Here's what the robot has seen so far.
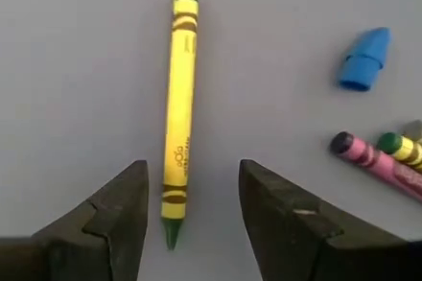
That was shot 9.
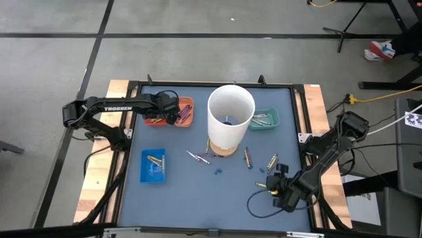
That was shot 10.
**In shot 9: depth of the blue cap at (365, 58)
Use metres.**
0.110 m

